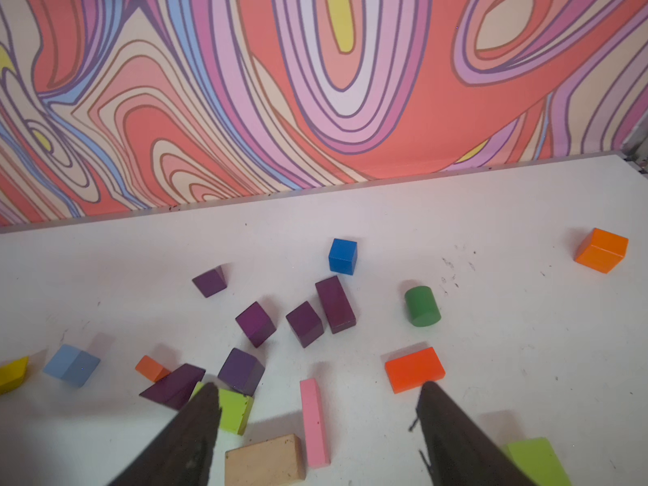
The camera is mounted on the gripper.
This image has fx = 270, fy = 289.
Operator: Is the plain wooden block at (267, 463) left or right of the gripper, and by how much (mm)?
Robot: 42 millimetres left
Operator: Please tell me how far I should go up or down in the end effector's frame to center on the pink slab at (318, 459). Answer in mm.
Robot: 156 millimetres down
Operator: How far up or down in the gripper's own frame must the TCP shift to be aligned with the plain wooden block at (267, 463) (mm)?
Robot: 160 millimetres down
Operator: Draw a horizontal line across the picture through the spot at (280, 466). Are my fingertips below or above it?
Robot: above
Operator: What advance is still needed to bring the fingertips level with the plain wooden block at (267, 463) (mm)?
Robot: 60 millimetres
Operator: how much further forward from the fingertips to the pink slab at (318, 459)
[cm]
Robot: 6.1 centimetres
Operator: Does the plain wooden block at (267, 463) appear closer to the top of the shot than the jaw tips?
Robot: no
